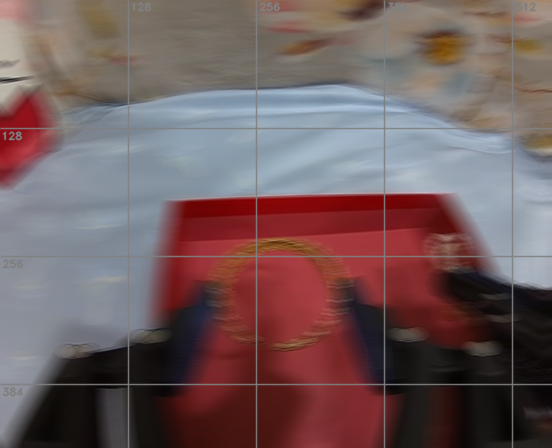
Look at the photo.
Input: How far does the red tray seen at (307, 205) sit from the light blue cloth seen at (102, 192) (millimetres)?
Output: Straight line: 214 mm.
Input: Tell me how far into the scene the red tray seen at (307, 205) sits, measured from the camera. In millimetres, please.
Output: Depth: 208 mm.
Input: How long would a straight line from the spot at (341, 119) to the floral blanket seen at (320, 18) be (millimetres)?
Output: They're about 136 mm apart.
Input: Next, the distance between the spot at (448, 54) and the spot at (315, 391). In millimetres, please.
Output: The distance is about 425 mm.
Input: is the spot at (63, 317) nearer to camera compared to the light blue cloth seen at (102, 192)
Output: yes
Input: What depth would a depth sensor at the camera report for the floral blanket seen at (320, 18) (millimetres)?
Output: That's 254 mm.
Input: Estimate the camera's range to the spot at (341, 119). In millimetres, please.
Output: 314 mm, roughly.
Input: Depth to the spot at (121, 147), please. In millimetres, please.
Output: Estimated at 272 mm.
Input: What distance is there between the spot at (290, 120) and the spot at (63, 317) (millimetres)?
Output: I get 322 mm.
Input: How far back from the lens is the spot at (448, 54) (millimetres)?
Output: 263 mm or so.
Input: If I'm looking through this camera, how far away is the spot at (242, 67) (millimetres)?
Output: Around 323 mm.
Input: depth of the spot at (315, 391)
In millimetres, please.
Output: About 154 mm from the camera.
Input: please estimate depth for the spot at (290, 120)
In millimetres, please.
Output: It's 314 mm away.
